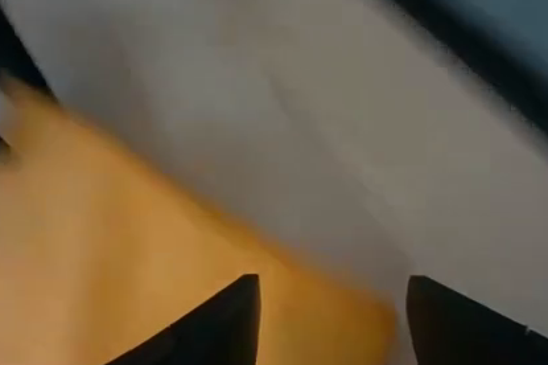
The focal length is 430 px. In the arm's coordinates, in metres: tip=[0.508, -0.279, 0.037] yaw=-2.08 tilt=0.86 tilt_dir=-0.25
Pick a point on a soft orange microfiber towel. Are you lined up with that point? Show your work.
Soft orange microfiber towel: pixel (83, 253)
Going straight down, the gripper lands at: (362, 325)
Gap right in the image ≈ -0.109 m
Gap up in the image ≈ 0.035 m
Image right, in the arm's axes = (cos(yaw), sin(yaw)) = (cos(-2.08), sin(-2.08)) = (-0.487, -0.873)
Image up, in the arm's axes = (-sin(yaw), cos(yaw)) = (0.873, -0.487)
Move = gap right × image right + gap up × image up = -0.109 × (-0.487, -0.873) + 0.035 × (0.873, -0.487) = (0.084, 0.078) m
Target = tip + move = (0.508, -0.279) + (0.084, 0.078) = (0.592, -0.201) m
Distance to move = √(0.084² + 0.078²) = 0.115 m
Lined up (within 0.02 m)? 0.115 ≥ 0.02, so no
